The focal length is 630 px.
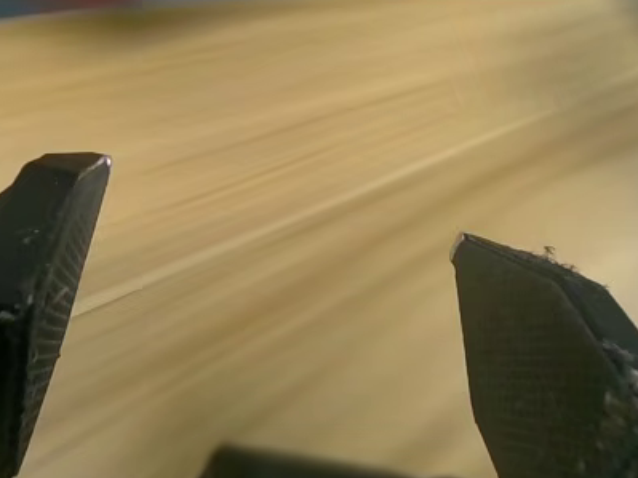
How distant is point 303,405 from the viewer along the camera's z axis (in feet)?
0.62

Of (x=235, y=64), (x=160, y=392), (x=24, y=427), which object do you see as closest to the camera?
(x=24, y=427)

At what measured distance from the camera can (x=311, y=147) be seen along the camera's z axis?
0.793 feet

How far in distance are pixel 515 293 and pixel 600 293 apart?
11mm

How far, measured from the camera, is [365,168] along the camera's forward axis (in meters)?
0.25

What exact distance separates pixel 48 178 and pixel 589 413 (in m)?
0.07

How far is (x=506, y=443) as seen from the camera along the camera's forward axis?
0.09 meters

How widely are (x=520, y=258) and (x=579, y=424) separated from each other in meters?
0.03

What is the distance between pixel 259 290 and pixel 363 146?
0.08 meters

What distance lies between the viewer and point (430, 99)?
286mm

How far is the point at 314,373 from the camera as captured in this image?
19.4cm

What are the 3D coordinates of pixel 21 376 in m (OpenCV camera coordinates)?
(-0.031, 0.014, 0.063)

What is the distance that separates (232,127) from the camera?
0.758 ft

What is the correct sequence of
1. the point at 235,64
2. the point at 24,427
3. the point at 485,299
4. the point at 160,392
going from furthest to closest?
the point at 235,64
the point at 160,392
the point at 485,299
the point at 24,427

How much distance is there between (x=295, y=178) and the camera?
0.758ft

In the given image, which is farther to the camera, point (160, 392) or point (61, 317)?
point (160, 392)

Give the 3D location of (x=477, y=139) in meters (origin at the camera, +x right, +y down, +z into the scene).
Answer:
(0.070, -0.044, 0.286)

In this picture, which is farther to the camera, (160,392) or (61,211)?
(160,392)

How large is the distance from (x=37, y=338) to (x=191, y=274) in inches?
5.16

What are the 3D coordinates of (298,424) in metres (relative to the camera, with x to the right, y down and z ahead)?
(-0.006, 0.053, 0.185)

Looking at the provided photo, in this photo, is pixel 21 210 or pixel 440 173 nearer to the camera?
pixel 21 210

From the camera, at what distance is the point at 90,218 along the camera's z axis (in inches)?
3.49

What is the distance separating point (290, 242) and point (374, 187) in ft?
0.15
